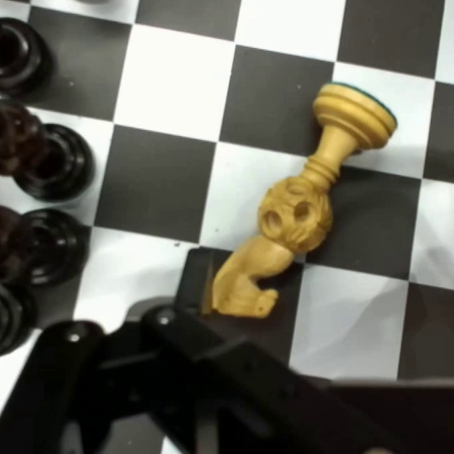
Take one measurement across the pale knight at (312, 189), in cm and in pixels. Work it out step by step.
Actual span ≈ 8.4 cm
Opposite edges: (242, 316), (367, 92)
Apparent span = √((367 − 242)² + (316 − 92)²) = 257 px
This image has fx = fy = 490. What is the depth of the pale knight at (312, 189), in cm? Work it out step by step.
Distance = focal length × actual span ÷ apparent span = 490 × 8.4 ÷ 257 = 16.0 cm
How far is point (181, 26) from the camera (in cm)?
18.8
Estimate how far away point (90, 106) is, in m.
0.18
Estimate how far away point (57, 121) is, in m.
0.18
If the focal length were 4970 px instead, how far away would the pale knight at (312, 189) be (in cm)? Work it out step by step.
Distance = focal length × actual span ÷ apparent span = 4970 × 8.4 ÷ 257 = 162.4 cm
